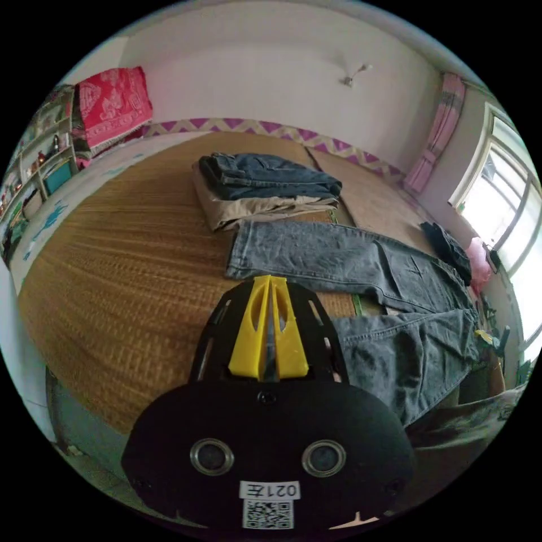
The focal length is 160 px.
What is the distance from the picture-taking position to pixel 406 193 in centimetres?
145.2

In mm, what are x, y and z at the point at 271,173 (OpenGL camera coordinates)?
(-7, 272, -377)

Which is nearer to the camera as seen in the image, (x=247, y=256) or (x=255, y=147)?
(x=247, y=256)

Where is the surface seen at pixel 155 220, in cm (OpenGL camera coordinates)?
(-30.1, 13.9, -32.4)

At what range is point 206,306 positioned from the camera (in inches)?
9.28

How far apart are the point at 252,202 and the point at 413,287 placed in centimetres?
51.7

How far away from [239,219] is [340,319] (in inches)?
11.20

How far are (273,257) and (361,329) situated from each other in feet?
0.685

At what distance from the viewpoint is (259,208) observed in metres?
0.348

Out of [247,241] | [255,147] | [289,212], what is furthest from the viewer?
[255,147]

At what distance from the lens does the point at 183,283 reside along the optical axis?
0.820 ft

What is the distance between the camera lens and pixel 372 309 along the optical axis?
30.4cm

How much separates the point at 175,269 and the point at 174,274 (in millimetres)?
11

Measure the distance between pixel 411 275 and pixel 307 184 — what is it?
17.45 inches

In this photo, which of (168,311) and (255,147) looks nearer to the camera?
(168,311)

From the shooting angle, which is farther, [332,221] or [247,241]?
[332,221]

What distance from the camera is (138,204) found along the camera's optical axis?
0.351 metres

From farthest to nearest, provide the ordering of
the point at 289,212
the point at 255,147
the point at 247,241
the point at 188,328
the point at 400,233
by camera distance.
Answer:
the point at 255,147 → the point at 400,233 → the point at 289,212 → the point at 247,241 → the point at 188,328

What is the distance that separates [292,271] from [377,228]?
485 millimetres

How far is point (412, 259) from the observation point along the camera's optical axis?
18.36 inches

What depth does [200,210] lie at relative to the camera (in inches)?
14.46

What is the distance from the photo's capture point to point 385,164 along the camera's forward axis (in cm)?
150.5

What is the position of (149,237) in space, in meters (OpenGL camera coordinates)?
(-0.282, 0.084, -0.291)
